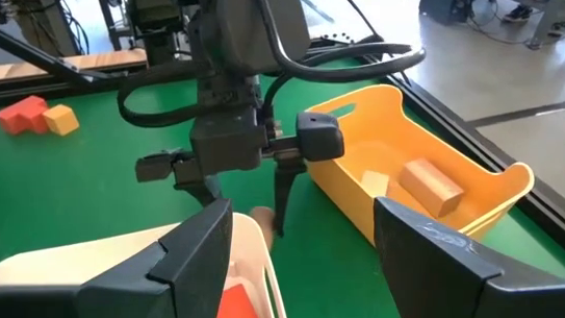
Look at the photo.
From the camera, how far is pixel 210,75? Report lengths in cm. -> 25.2
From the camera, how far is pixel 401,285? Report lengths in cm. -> 8.9
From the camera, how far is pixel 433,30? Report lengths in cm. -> 292.0
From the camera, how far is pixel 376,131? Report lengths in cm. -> 42.7
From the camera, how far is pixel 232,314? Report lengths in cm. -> 24.7
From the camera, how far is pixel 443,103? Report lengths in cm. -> 202.8
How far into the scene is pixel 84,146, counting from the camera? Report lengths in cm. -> 45.8
